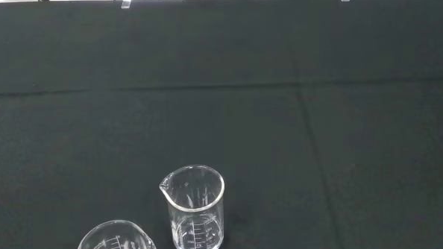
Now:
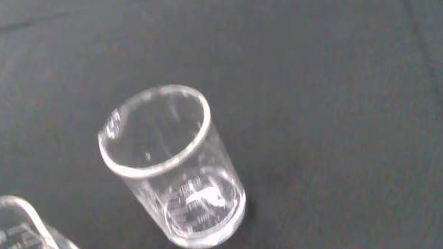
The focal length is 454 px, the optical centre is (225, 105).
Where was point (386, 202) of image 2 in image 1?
[298, 235]
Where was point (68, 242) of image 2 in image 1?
[144, 246]
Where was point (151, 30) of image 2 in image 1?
[145, 116]
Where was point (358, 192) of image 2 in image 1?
[284, 229]
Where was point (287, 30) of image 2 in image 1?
[239, 130]
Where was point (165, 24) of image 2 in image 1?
[155, 113]
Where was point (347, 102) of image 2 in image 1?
[276, 179]
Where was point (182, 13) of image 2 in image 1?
[166, 106]
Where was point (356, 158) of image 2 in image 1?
[283, 211]
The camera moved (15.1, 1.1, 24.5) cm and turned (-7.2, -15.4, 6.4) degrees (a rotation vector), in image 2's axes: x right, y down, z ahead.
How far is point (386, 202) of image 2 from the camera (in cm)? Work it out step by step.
In image 1: (298, 235)
Lens distortion: small
With the camera's turn undone = (298, 235) rotated by (7.2, 15.4, -6.4) degrees = (440, 167)
Disparity in x = 440 - 386 = 54 px
Pixels from centre = 440 - 225 = 215 px
Depth = (focal length · move right - pixels from centre · move ahead) / disparity = (454 · 15.1 - 215 · 24.5) / 54 = (6855.4 - 5267.5) / 54 = 1587.9 / 54 = 29.4 cm
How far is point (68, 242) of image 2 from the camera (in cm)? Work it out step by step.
In image 1: (144, 246)
Lens distortion: small
With the camera's turn undone = (144, 246) rotated by (7.2, 15.4, -6.4) degrees = (280, 186)
Disparity in x = 280 - 68 = 212 px
Pixels from centre = 280 - 225 = 55 px
Depth = (focal length · move right - pixels from centre · move ahead) / disparity = (454 · 15.1 - 55 · 24.5) / 212 = (6855.4 - 1347.5) / 212 = 5507.9 / 212 = 26.0 cm
